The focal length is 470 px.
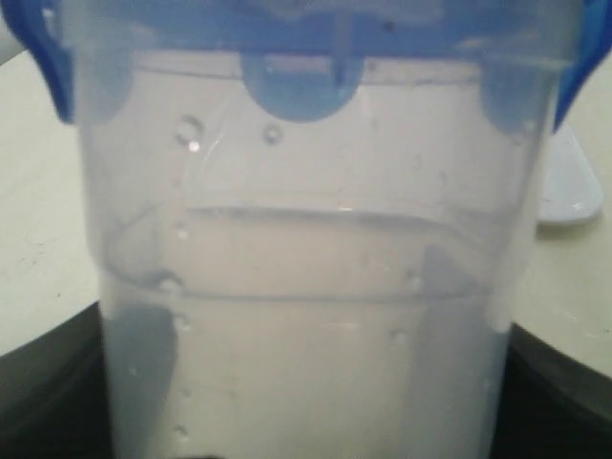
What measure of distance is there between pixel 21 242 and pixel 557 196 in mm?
314

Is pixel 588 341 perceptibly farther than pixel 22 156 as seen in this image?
No

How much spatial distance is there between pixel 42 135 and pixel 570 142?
38.4cm

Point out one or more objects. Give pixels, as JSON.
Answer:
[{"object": "clear container", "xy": [316, 287]}]

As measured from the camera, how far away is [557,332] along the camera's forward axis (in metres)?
0.211

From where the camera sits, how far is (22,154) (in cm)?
35.1

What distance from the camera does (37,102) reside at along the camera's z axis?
0.412 m

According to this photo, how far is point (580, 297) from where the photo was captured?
225 millimetres

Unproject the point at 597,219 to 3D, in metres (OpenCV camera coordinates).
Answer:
(0.162, 0.006, 0.263)

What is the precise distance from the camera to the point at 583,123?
1.088 feet

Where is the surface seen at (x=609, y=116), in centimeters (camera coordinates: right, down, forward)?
(21.7, -6.5, 33.8)

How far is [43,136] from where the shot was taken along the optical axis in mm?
369

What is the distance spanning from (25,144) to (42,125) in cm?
2.7

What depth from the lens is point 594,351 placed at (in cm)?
20.3

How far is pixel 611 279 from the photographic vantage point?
0.231 m

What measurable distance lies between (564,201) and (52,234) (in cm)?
30.0

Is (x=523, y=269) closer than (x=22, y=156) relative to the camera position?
Yes
